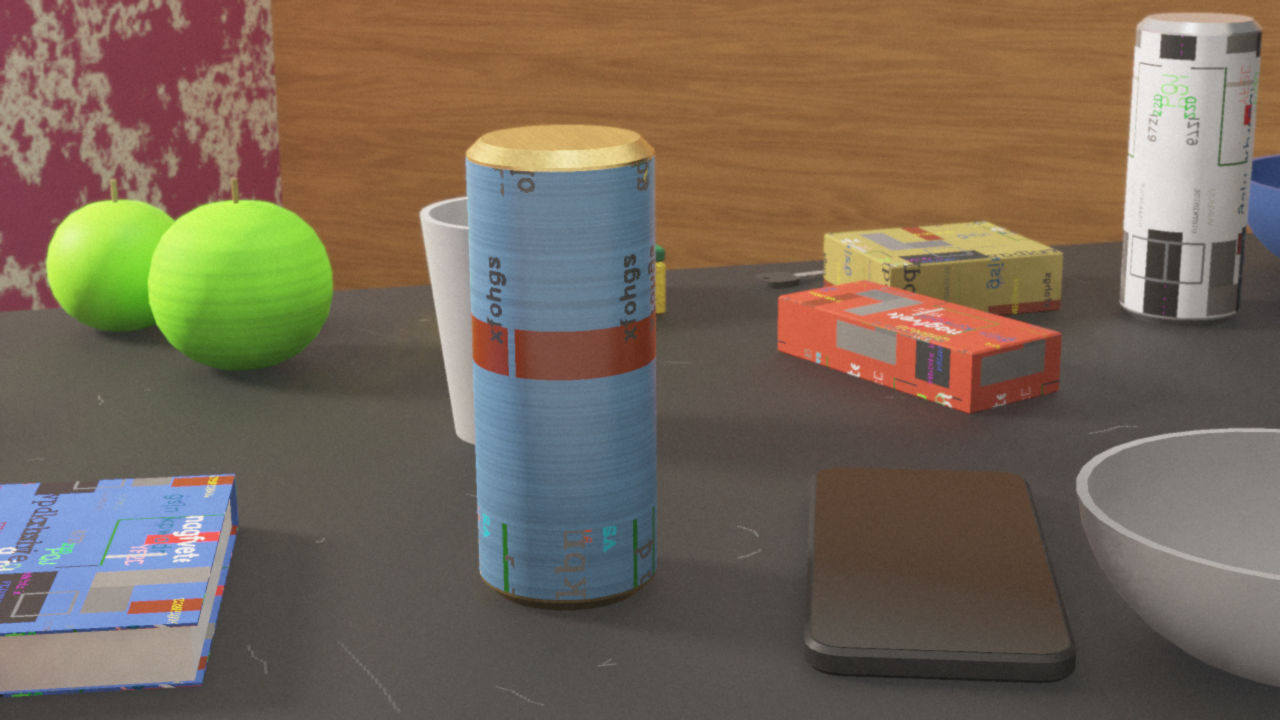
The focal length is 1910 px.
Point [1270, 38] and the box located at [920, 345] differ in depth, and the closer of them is the box located at [920, 345].
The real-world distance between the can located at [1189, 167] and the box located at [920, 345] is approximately 17.3 cm.
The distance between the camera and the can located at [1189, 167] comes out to 82.8 cm.
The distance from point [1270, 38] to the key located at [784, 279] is 311.2 cm.
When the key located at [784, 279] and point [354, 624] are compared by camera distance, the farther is the key located at [784, 279].
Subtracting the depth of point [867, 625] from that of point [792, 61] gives 365.3 cm.
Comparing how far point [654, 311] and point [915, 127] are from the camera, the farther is point [915, 127].
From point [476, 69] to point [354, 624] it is 404.2 cm.
